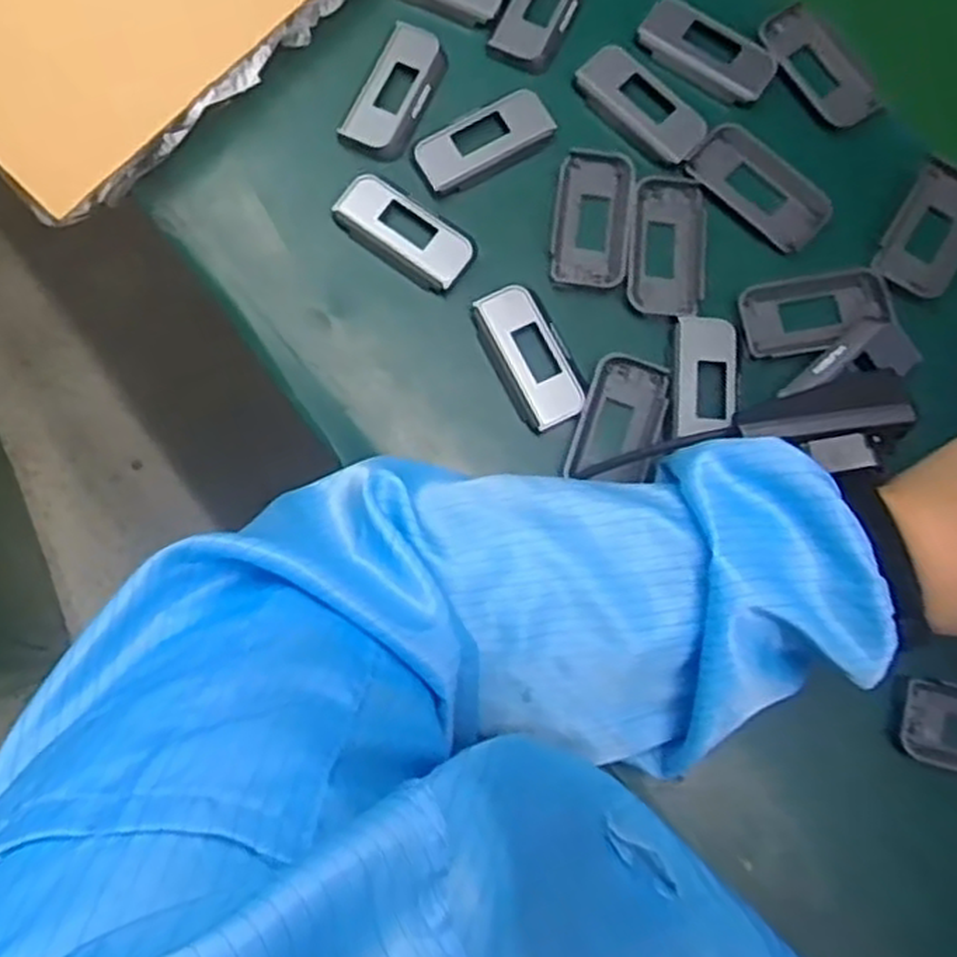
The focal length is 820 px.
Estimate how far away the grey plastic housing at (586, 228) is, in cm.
43.6
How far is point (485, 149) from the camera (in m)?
0.434
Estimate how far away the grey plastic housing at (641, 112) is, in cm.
45.1
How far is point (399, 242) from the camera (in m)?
0.430
